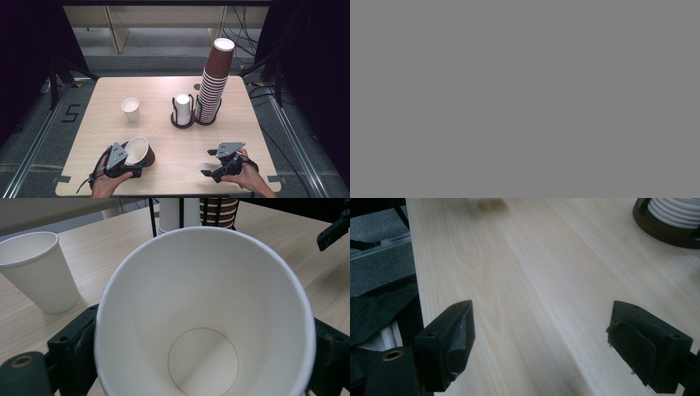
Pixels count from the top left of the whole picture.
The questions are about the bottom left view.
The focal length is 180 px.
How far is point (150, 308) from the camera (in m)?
0.103
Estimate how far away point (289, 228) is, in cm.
40.7
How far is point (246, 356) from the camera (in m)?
0.105
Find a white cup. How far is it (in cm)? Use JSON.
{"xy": [37, 270], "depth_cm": 19.9}
